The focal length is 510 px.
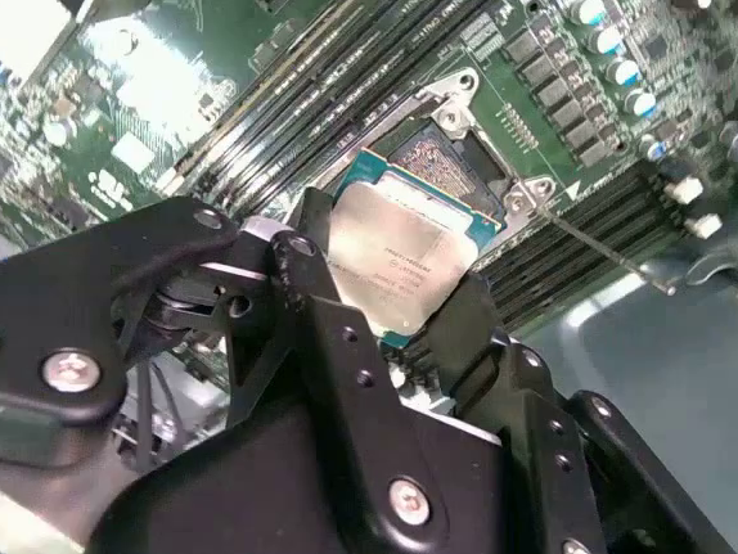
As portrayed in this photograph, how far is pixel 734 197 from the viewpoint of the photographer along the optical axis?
8.78 inches

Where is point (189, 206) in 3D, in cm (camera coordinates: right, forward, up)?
(-3.8, 10.8, 1.5)

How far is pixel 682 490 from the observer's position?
0.100m

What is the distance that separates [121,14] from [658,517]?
0.215 metres

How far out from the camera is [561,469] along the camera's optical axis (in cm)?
8.6

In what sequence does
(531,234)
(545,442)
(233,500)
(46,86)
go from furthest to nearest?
(531,234)
(46,86)
(545,442)
(233,500)

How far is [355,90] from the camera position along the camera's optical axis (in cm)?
19.3

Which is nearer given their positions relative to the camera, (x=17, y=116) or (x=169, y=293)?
(x=169, y=293)

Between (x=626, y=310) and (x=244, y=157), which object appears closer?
(x=244, y=157)

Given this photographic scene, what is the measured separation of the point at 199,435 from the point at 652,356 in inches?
9.91

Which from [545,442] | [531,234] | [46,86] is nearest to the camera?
[545,442]

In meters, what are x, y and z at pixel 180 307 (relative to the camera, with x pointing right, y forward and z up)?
(-0.038, 0.101, -0.006)

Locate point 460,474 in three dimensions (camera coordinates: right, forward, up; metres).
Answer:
(0.015, 0.083, -0.032)

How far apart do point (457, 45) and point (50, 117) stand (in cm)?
15.9

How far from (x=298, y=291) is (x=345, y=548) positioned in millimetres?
49

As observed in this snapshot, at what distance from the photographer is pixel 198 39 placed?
0.183 m

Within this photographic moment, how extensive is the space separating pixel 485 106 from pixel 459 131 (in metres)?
0.013

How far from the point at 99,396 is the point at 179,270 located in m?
0.038

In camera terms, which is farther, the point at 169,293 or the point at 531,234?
the point at 531,234

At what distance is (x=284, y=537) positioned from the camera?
5.9cm

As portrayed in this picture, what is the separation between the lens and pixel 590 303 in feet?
0.819

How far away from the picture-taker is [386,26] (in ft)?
0.597

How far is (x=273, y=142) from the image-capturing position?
0.202 m
